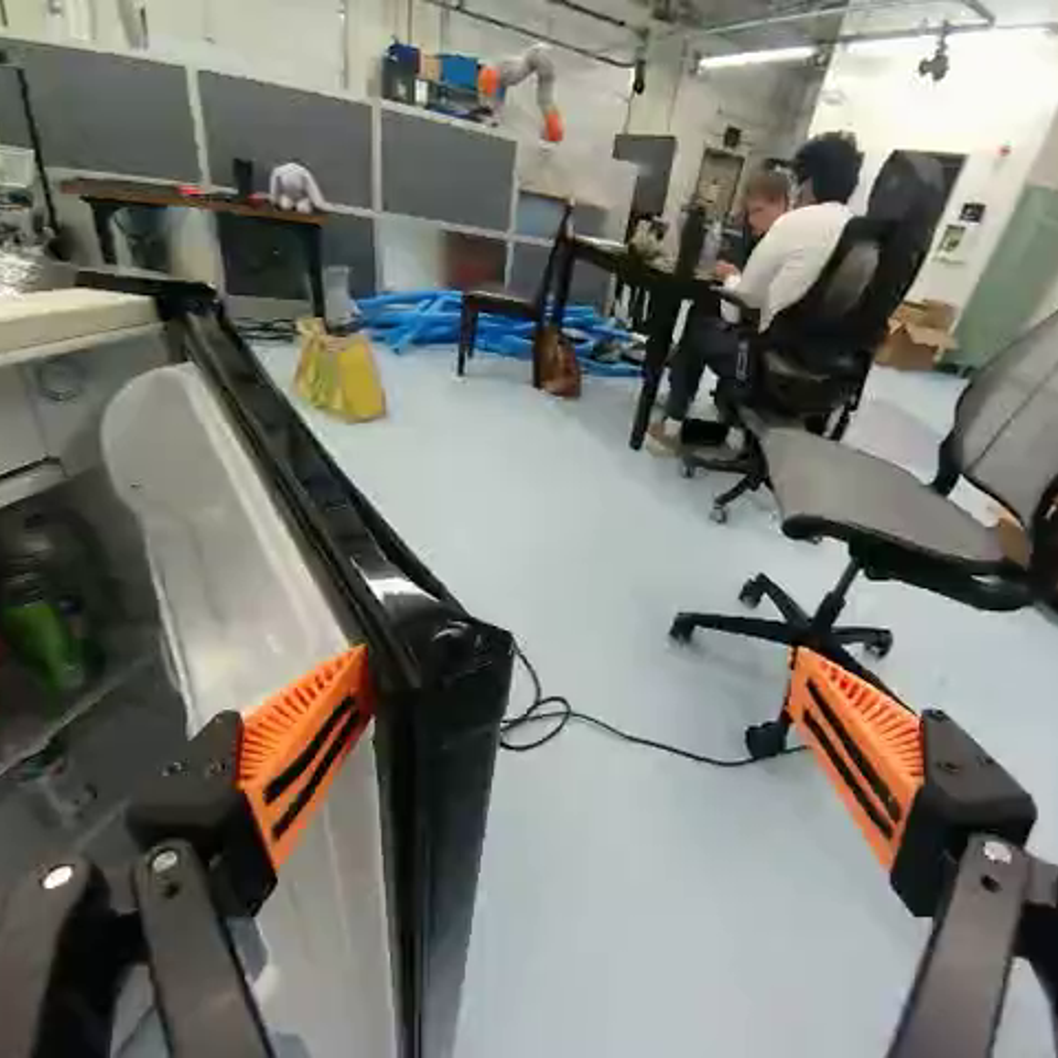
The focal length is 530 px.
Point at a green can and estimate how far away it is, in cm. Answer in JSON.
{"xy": [36, 627], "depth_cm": 49.8}
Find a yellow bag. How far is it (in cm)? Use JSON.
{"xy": [338, 380], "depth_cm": 216.6}
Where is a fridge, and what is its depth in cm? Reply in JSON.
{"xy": [16, 428], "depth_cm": 41.6}
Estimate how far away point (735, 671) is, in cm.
138.2
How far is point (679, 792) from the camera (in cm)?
105.7
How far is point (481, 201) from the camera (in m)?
3.440
